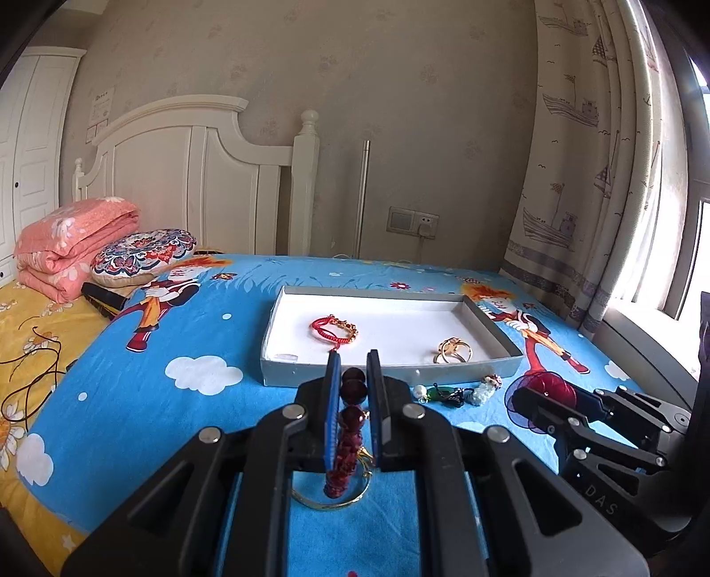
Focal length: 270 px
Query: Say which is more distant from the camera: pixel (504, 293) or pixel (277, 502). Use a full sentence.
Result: Out of pixel (504, 293) and pixel (277, 502), the one further from the camera is pixel (504, 293).
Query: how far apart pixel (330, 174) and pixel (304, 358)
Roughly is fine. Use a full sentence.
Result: The distance of pixel (330, 174) from pixel (304, 358) is about 756 millimeters.
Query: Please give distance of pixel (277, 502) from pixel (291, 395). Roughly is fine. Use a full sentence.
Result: A straight line from pixel (277, 502) to pixel (291, 395) would be 209 millimeters long.
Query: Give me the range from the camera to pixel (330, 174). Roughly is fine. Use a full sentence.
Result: Pixel (330, 174) is at a depth of 877 millimeters.
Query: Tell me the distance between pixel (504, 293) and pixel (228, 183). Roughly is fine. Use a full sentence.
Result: Pixel (228, 183) lies at a distance from pixel (504, 293) of about 940 millimeters.
